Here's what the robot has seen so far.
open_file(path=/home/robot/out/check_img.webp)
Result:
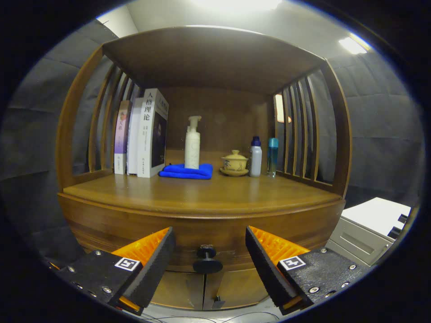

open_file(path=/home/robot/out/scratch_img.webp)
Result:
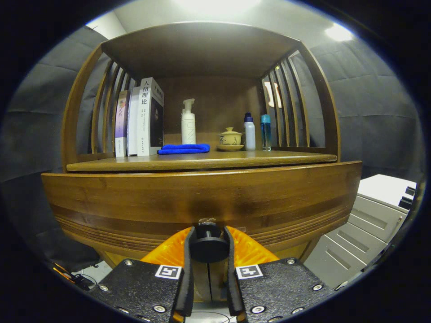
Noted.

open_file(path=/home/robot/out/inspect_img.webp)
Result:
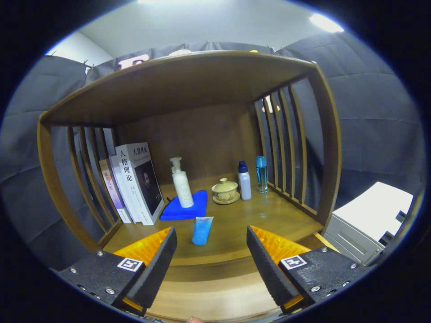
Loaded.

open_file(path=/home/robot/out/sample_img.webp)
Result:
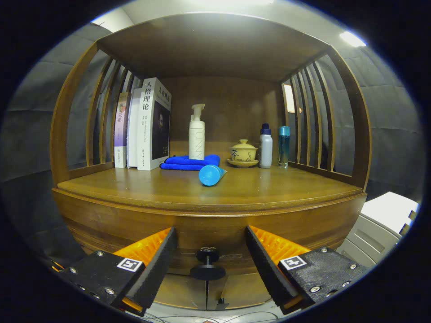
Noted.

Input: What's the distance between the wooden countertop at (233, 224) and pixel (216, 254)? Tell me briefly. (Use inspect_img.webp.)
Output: Around 0.112 m.
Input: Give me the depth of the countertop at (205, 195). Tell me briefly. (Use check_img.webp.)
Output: It's about 0.242 m away.
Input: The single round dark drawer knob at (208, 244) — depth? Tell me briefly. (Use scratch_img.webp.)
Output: Its depth is about 0.112 m.
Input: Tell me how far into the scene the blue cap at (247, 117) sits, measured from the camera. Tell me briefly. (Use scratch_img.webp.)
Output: I'd estimate 0.452 m.
